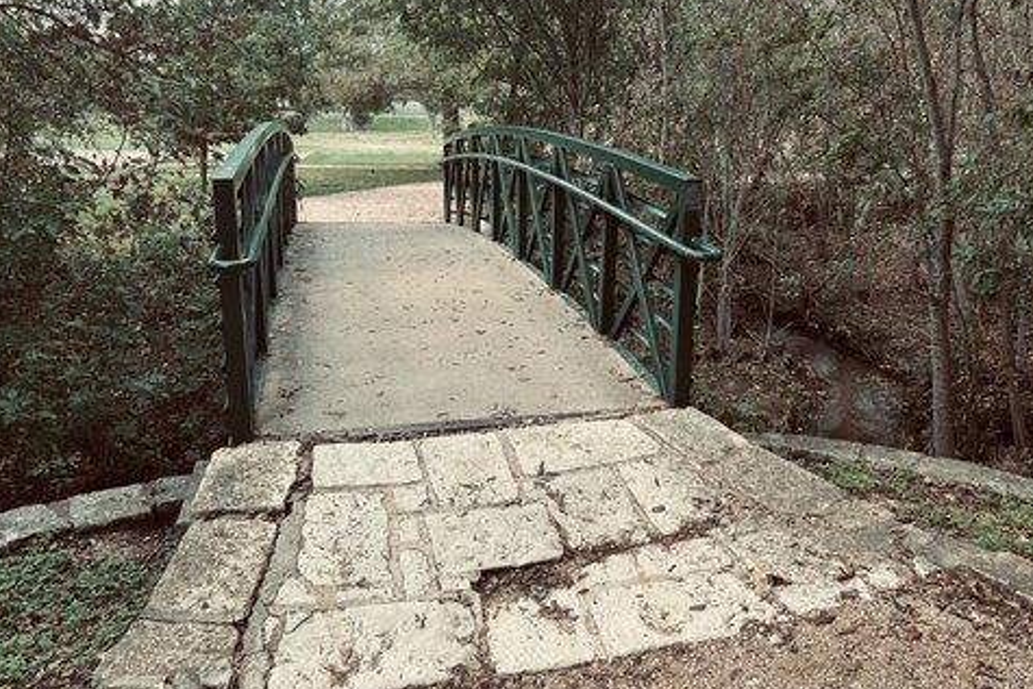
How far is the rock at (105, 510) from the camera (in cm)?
387.1
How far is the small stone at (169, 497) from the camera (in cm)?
399.4
